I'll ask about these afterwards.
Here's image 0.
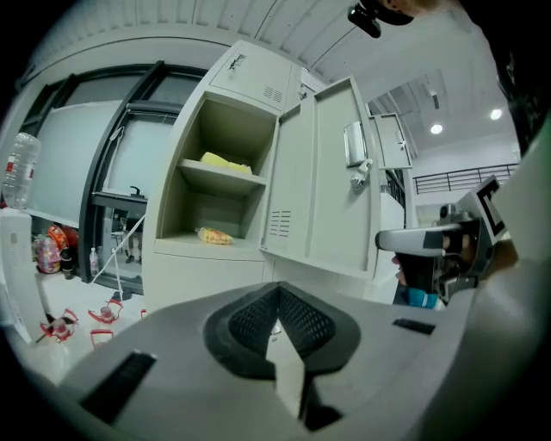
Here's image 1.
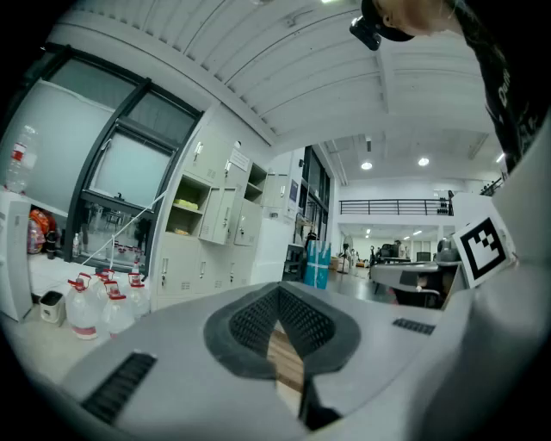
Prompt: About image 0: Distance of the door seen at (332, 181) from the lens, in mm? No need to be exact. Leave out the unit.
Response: 230

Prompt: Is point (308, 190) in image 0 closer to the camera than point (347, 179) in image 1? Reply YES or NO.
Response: YES

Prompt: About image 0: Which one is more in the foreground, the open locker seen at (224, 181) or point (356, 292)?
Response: open locker seen at (224, 181)

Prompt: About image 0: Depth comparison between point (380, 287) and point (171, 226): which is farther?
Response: point (380, 287)

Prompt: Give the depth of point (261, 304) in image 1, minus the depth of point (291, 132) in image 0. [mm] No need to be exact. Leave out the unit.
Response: -248

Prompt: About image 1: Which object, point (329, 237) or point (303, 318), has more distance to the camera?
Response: point (329, 237)

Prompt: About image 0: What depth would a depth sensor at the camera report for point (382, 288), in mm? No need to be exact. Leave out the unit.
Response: 561

